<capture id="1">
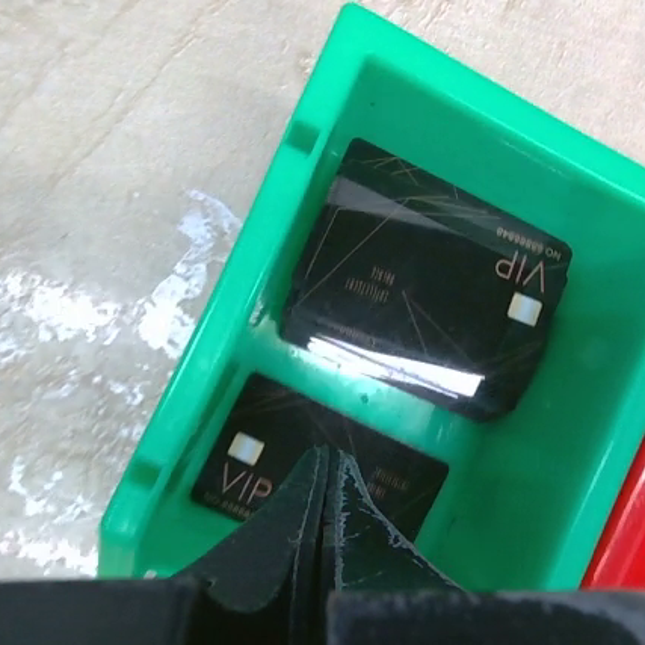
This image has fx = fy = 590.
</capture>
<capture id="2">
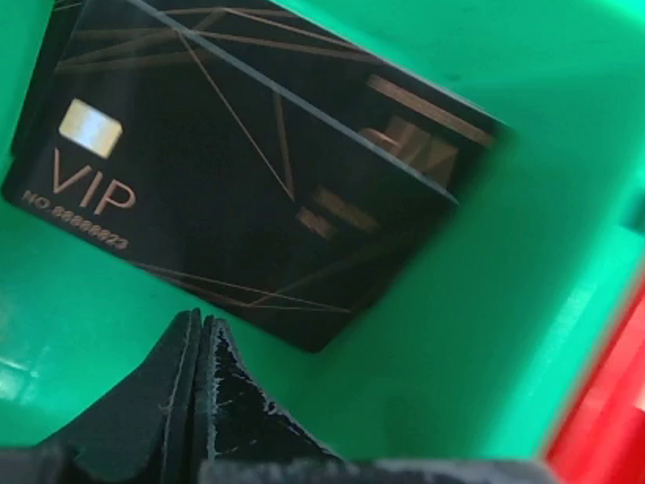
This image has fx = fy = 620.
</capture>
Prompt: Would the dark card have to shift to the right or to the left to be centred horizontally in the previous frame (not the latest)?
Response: left

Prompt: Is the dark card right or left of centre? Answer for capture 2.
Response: left

